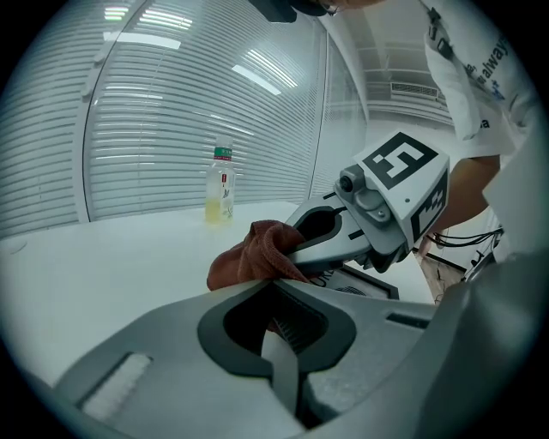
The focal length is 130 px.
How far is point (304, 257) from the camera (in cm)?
12.8
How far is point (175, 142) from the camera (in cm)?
28.5
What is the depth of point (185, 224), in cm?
27.4
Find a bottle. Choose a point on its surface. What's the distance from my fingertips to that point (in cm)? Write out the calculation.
Where the fingertips would meet: pixel (283, 277), depth ≈ 11.0 cm
Bottle: pixel (220, 177), depth ≈ 26.8 cm
Ahead = object depth - fingertip depth = 26.8 - 11.0 = 15.8 cm
Right of the fingertips ≈ -12.8 cm
Down from the fingertips ≈ -14.3 cm
Straight-line distance = sqrt(ahead^2 + right^2 + down^2) = sqrt(15.8^2 + (-12.8)^2 + (-14.3)^2) = 24.9 cm
